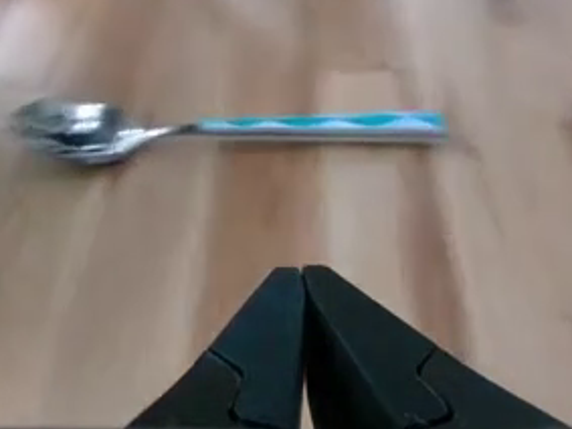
Work out which of the point at x=366, y=63 and the point at x=322, y=177 is closer to the camera.
=> The point at x=322, y=177.
How far would I have to move to get from the spoon located at x=227, y=128 to the point at x=85, y=33 in a straight line, in meters?
=> ~0.126 m.
Compute the depth of the spoon located at x=227, y=128 in camera coordinates. I need it in meters.
=> ~0.276 m.
Estimate depth: the point at x=425, y=15. I need it in meters.
=> ~0.344 m.
Nearer to camera: the point at x=140, y=140, or the point at x=85, y=33?
=> The point at x=140, y=140.
